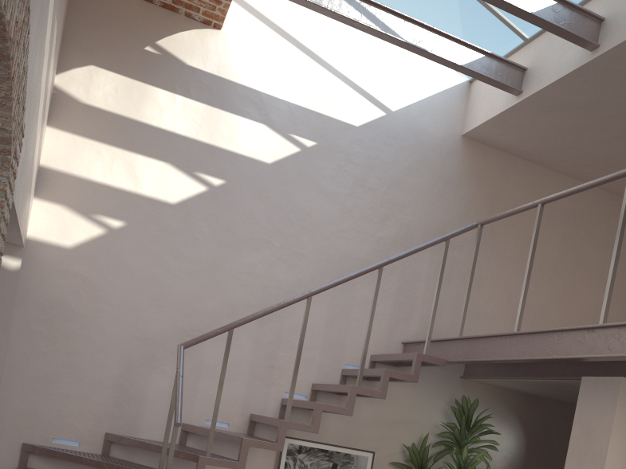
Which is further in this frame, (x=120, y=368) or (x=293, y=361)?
(x=293, y=361)

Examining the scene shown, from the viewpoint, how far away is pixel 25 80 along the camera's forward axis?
3.74m

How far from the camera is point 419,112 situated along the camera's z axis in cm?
719

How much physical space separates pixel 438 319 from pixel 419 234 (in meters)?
0.81

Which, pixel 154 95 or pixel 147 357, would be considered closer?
pixel 147 357

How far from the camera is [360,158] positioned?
6.91m

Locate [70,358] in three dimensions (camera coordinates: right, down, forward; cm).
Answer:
(-192, 96, 576)

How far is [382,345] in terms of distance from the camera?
6673mm

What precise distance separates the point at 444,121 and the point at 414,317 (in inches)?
72.5

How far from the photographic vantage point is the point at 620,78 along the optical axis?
579 cm

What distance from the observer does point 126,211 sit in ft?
20.1

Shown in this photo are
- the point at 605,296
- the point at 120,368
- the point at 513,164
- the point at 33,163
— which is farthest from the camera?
the point at 513,164

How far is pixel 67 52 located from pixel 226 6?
4.23ft

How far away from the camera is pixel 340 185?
22.3ft

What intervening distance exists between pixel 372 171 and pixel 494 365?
6.79ft

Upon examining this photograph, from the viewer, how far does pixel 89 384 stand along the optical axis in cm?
576

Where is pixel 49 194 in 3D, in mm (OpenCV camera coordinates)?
(-2029, -277, 5951)

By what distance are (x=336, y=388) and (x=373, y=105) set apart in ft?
8.71

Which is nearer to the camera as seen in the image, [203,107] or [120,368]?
[120,368]

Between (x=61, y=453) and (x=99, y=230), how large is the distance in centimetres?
179

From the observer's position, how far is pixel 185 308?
6.13 m

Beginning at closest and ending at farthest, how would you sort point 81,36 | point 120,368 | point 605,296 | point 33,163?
point 605,296 < point 33,163 < point 120,368 < point 81,36

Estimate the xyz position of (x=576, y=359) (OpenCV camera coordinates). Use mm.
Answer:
(1639, 750, 4424)
